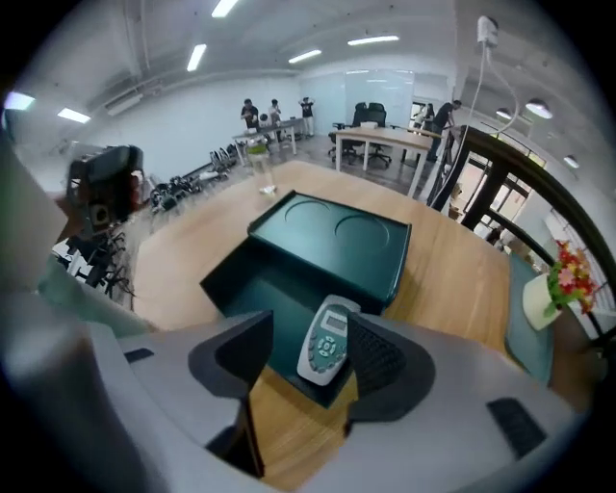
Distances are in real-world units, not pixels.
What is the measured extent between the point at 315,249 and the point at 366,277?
0.266 feet

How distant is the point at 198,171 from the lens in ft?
12.18

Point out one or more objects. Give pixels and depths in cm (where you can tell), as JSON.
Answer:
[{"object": "flower vase", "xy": [553, 287]}, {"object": "grey remote control", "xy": [326, 343], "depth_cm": 14.9}, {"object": "dark green box", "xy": [332, 236], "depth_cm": 22.6}]

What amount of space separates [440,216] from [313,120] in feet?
20.16

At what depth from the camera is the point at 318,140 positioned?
4.31 meters

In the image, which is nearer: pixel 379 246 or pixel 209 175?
pixel 379 246

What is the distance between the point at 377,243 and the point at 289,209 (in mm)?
174

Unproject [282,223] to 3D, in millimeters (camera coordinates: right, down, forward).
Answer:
(-47, -35, 255)

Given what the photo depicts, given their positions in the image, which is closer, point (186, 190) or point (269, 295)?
point (269, 295)

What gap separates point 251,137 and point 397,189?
2727mm

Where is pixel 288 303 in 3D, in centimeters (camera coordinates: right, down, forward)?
(-3.3, 9.7, 22.3)

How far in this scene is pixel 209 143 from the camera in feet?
11.78

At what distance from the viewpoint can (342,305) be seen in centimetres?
17.7

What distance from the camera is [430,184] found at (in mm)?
1857

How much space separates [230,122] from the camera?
3620 mm

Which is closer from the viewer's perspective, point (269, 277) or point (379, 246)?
point (379, 246)

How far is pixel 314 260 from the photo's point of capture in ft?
0.66

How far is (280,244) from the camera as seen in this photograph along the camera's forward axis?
22.6 centimetres
